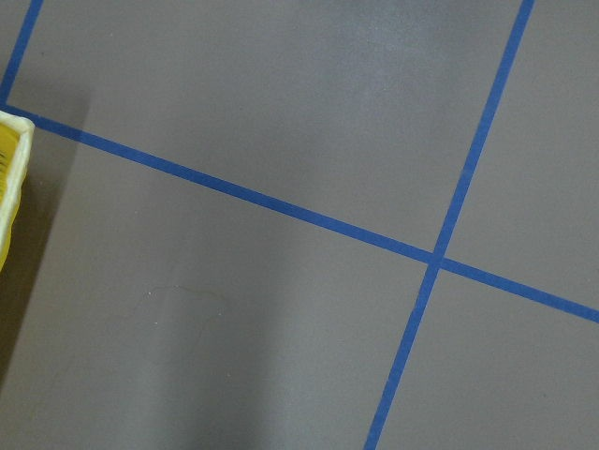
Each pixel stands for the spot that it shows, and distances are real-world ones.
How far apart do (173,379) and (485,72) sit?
0.374 metres

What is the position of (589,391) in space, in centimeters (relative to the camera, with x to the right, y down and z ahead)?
(24.9, 14.4, 36.9)

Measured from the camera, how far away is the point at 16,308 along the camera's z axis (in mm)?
371

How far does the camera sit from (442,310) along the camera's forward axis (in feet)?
1.212

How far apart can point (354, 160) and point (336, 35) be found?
108 mm

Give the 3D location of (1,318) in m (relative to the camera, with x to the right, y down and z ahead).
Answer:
(-0.257, 0.082, 0.371)

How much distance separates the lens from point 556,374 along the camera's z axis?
1.211ft

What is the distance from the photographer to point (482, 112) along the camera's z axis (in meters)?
0.368

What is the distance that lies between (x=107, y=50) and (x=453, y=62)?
0.973ft

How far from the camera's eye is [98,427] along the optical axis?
0.372 metres

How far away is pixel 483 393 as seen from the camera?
1.213 ft

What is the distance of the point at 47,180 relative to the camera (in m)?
0.370

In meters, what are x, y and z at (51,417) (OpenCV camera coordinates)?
(-0.215, 0.168, 0.372)

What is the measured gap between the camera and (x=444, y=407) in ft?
1.215

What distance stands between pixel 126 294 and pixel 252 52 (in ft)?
0.766

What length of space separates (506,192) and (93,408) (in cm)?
40.1

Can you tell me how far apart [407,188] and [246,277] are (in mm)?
157

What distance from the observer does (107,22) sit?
37.0 cm
